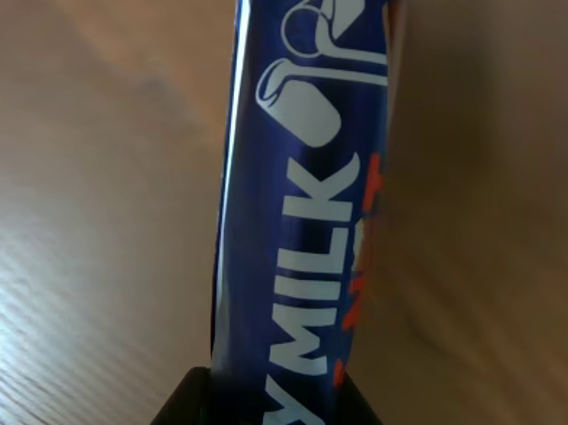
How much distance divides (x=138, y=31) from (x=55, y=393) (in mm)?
131

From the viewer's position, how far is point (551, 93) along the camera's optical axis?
0.681 feet

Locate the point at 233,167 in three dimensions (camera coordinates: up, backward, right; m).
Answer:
(0.006, -0.067, -0.007)

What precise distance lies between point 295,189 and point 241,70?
1.9 cm

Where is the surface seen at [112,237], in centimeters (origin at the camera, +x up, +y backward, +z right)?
(-0.9, -16.4, -6.1)

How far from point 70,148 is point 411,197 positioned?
130mm

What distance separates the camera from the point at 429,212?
19.4cm

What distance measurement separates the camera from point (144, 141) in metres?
0.166

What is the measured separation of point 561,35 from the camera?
0.208m

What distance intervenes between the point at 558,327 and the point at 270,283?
19.7cm

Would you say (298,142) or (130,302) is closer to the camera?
(298,142)

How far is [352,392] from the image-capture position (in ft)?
0.262

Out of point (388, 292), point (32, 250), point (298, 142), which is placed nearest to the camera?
point (298, 142)

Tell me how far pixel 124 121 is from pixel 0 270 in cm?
6.6

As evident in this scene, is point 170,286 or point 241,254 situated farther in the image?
point 170,286

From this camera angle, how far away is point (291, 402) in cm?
6.7

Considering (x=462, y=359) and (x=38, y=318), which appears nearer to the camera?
(x=38, y=318)

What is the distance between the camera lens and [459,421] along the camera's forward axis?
0.201 meters

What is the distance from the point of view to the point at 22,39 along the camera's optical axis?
15.5cm

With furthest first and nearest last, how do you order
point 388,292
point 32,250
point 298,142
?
point 388,292
point 32,250
point 298,142

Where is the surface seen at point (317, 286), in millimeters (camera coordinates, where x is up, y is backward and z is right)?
(-10, -64, 4)

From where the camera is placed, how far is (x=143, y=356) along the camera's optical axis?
16.7cm

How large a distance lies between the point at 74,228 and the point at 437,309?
145 millimetres
